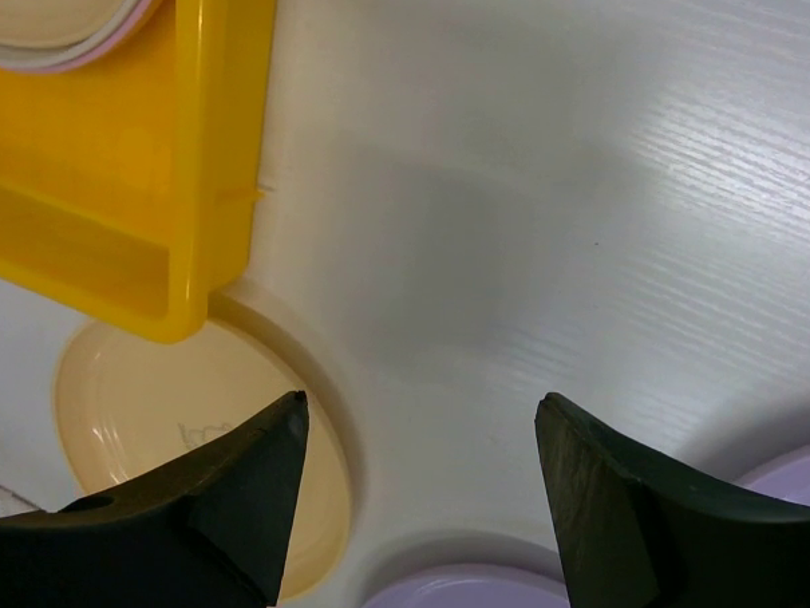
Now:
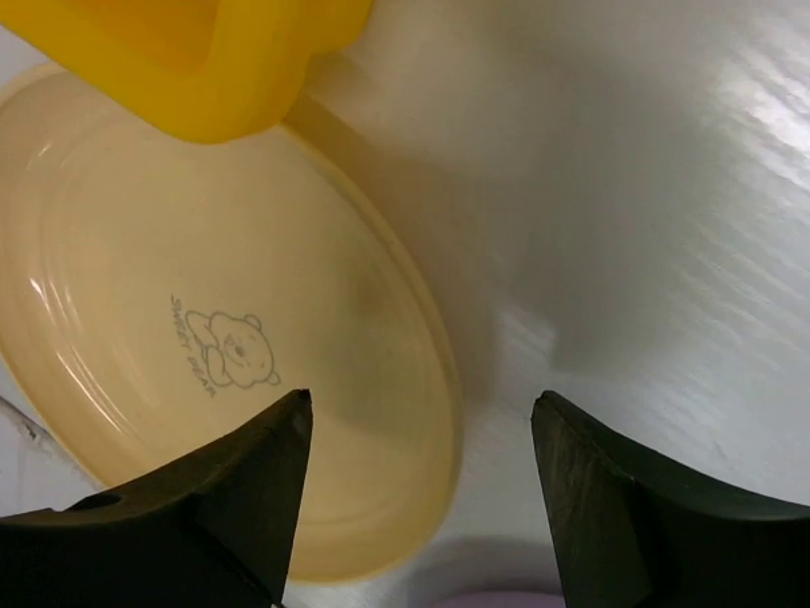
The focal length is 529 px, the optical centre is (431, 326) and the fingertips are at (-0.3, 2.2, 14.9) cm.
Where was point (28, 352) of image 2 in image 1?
[94, 477]
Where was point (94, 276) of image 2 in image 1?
[130, 419]
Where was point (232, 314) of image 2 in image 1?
[215, 425]
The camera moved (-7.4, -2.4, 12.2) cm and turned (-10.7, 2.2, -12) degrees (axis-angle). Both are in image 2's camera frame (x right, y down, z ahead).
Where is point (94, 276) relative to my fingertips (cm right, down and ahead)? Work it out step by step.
In image 1: (130, 419)
Lens distortion: small, but the shift is too small to rely on once the turn is undone
Depth: about 20.2 cm
Right of the camera: about -13.1 cm
Down from the camera: about -1.9 cm
From the fingertips = (right, down, depth) - fingertips = (-13.1, -1.9, 20.2) - (-0.3, 2.2, 14.9) = (-12.8, -4.1, 5.3) cm
Between the fingers? no
